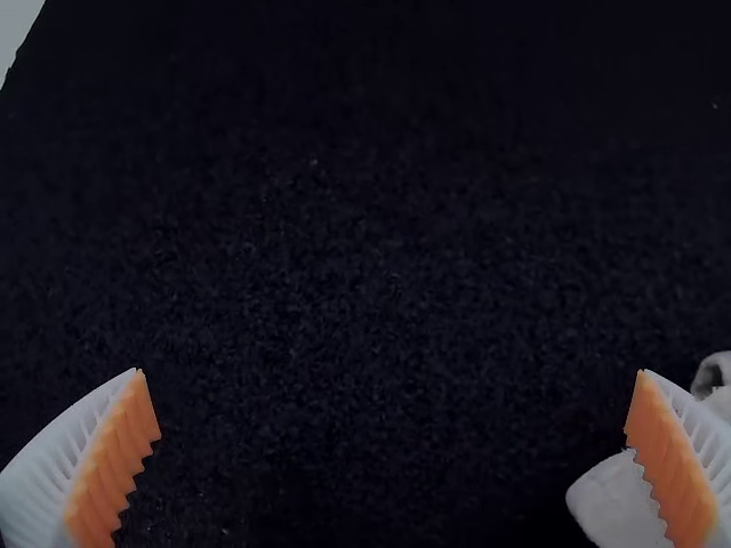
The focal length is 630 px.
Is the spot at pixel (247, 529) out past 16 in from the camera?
no
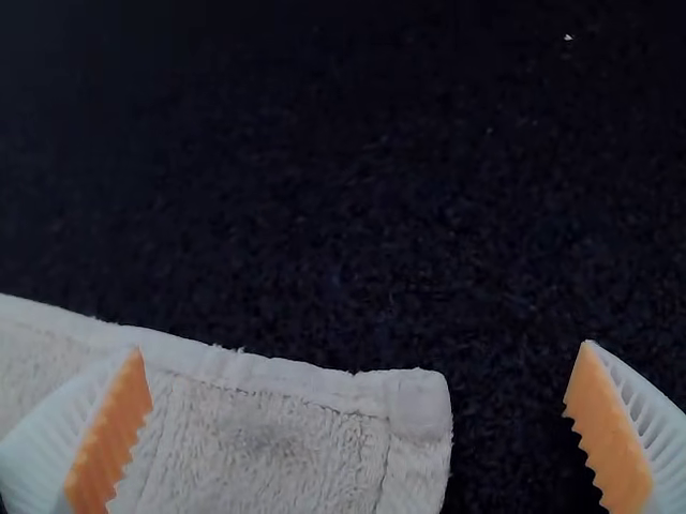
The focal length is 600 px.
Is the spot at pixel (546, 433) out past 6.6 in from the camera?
no
